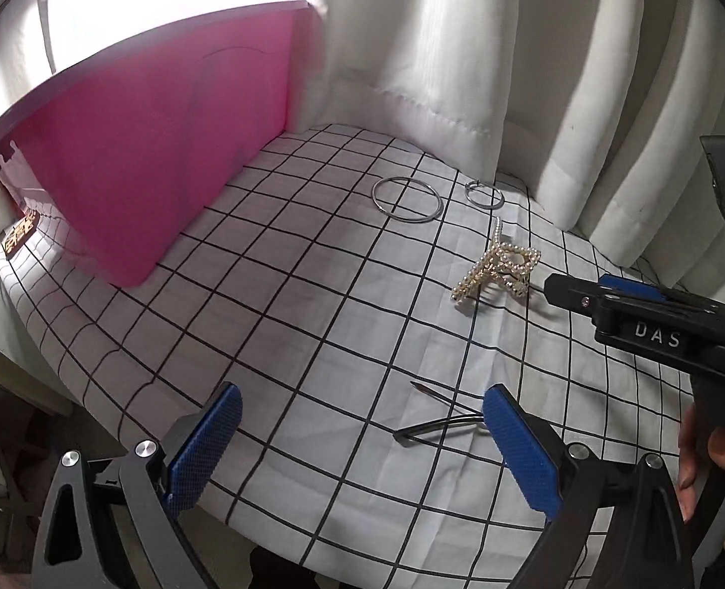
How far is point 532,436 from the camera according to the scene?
7.3 cm

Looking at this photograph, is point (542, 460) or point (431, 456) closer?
point (542, 460)

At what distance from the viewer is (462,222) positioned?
281mm

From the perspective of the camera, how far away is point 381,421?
173mm

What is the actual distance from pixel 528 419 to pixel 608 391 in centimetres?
19.4

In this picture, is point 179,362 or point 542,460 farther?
point 179,362

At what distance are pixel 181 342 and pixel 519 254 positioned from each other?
0.27 meters

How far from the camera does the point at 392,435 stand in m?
0.17

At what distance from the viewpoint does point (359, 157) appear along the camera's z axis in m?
0.34

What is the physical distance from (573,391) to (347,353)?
0.581 ft

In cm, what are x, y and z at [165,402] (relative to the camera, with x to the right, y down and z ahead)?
(-12.7, 6.9, 16.0)

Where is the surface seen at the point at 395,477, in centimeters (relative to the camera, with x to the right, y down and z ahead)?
(1.9, 10.4, 15.2)

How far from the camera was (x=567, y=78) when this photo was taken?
0.661 feet

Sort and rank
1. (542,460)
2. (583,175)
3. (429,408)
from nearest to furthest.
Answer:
1. (542,460)
2. (429,408)
3. (583,175)

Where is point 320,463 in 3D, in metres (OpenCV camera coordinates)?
(-0.024, 0.095, 0.155)

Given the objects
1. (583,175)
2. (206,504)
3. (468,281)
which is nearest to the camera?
(206,504)

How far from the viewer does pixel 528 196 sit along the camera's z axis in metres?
0.33

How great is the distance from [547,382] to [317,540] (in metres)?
0.19

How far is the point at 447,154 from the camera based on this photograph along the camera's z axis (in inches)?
12.83

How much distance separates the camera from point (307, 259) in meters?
0.24

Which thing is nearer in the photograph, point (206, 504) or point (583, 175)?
point (206, 504)

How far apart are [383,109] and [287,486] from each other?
0.41 metres

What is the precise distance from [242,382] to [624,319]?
208mm
